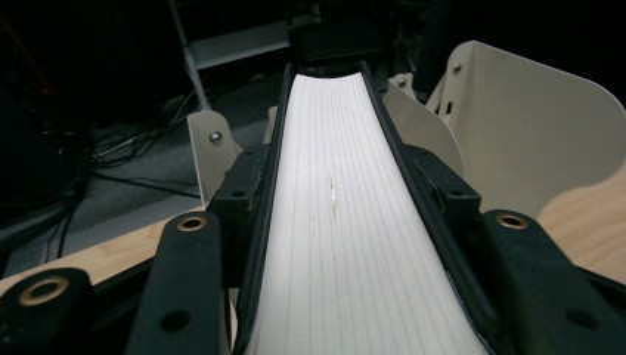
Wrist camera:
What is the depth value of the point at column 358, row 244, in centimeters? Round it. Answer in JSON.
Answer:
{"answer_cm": 7}
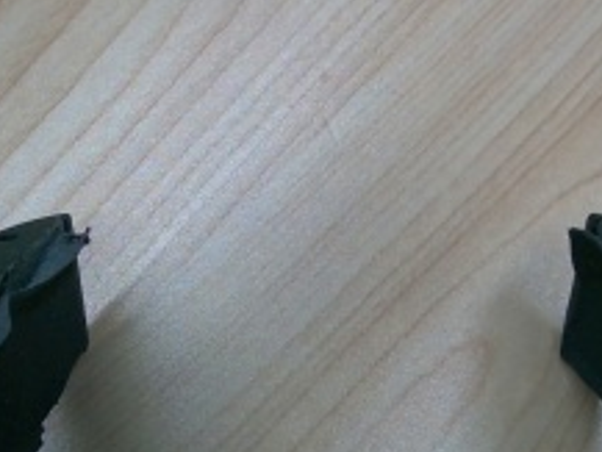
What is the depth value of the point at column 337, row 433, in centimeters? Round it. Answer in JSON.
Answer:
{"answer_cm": 9}
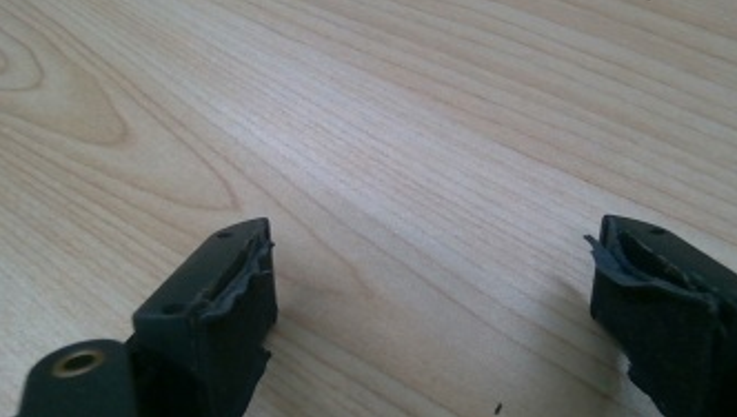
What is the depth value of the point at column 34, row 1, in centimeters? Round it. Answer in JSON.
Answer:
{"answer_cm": 17}
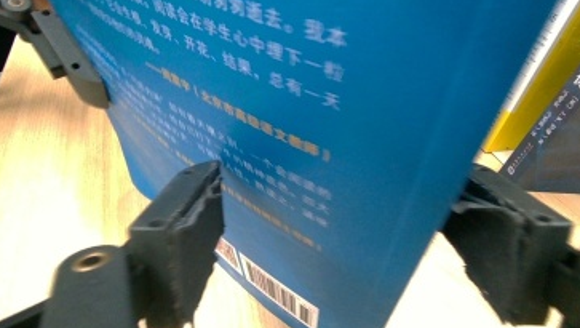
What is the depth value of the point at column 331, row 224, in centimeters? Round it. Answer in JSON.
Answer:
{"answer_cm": 8}
